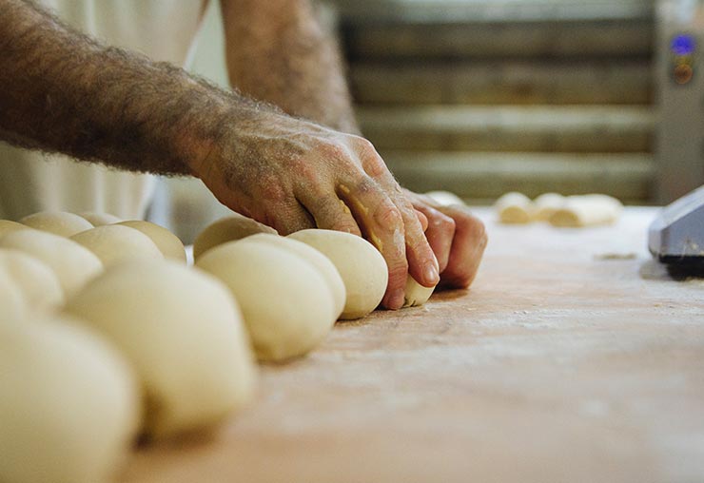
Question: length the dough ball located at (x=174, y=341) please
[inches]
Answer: 3.7 inches

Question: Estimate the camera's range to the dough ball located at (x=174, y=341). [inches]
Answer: 23.6 inches

